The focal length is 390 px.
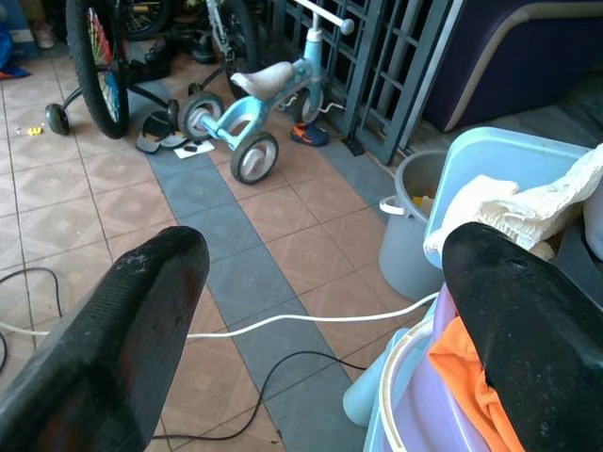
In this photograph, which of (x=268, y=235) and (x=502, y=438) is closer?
(x=502, y=438)

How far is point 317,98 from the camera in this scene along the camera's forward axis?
4.539 feet

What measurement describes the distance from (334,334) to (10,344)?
0.707 meters

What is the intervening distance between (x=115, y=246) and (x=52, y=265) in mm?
149

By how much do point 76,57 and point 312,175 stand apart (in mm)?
738

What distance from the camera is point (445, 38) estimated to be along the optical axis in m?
1.156

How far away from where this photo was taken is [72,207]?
1080 mm

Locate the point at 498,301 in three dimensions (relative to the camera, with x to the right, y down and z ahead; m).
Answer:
(0.039, 0.016, 0.077)

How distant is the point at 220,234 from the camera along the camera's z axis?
107.8 centimetres

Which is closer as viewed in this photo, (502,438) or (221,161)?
(502,438)

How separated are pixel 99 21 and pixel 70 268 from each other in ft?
2.554

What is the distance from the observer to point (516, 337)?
71 millimetres

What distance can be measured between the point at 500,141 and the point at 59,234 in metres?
1.063

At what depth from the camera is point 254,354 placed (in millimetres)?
871

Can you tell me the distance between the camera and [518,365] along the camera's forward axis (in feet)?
0.233

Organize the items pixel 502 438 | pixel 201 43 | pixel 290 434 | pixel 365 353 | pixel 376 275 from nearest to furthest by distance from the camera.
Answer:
1. pixel 502 438
2. pixel 290 434
3. pixel 365 353
4. pixel 376 275
5. pixel 201 43

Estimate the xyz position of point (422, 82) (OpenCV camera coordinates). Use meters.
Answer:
(0.350, -0.428, 1.160)

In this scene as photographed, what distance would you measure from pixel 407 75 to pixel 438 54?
125mm

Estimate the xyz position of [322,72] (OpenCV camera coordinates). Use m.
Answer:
(0.056, -0.529, 1.337)

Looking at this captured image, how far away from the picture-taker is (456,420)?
9.49 inches

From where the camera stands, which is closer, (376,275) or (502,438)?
(502,438)

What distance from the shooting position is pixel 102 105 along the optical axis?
110.2cm

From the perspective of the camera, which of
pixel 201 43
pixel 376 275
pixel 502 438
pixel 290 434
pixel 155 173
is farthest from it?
pixel 201 43
